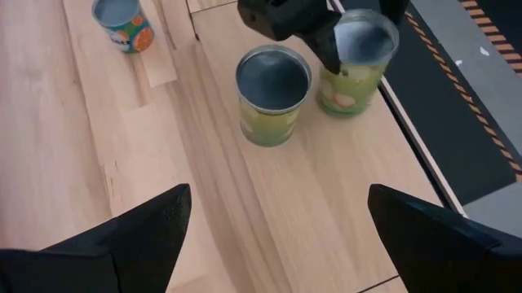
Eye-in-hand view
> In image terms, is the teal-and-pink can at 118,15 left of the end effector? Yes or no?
yes
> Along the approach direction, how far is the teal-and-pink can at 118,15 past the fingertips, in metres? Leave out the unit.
0.309
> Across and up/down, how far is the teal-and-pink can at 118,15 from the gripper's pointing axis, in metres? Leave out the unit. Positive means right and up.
[-0.205, 0.101]
